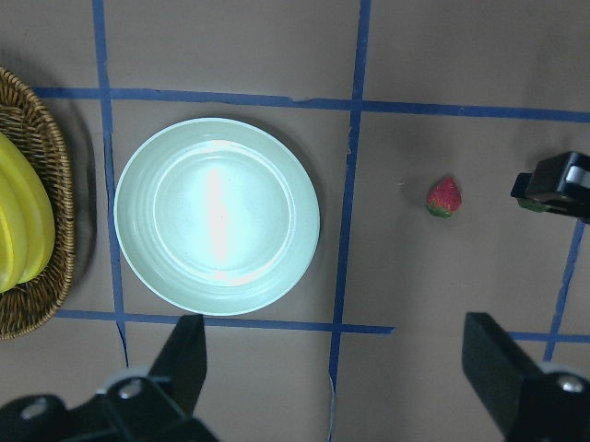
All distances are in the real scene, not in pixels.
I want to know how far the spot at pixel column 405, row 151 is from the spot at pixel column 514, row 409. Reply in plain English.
A straight line from the spot at pixel column 405, row 151 to the spot at pixel column 514, row 409 would be 0.334 meters long.
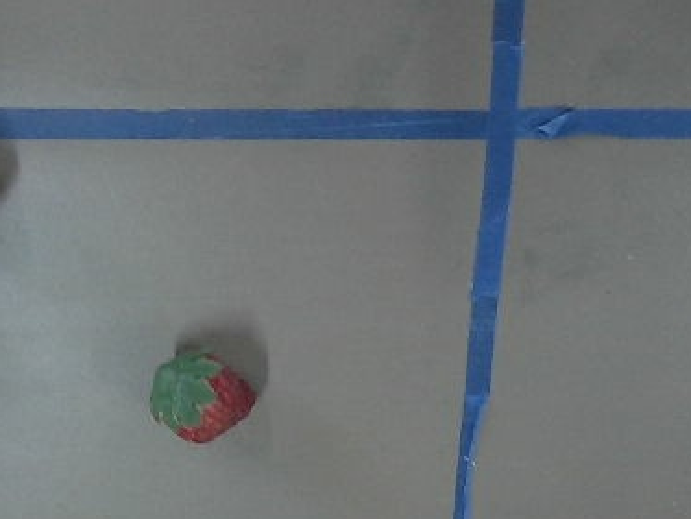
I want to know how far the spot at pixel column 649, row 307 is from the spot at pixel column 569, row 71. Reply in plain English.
A straight line from the spot at pixel column 649, row 307 to the spot at pixel column 569, row 71 would be 0.093 meters long.
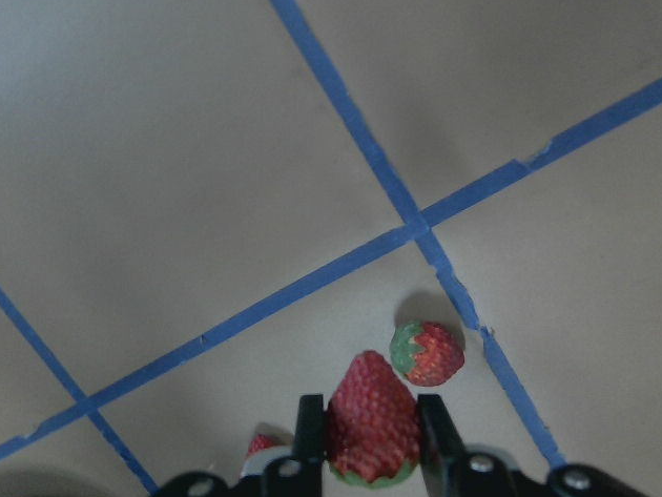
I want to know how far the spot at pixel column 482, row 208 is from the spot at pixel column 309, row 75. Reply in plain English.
A straight line from the spot at pixel column 482, row 208 to the spot at pixel column 309, row 75 would be 0.101 meters long.
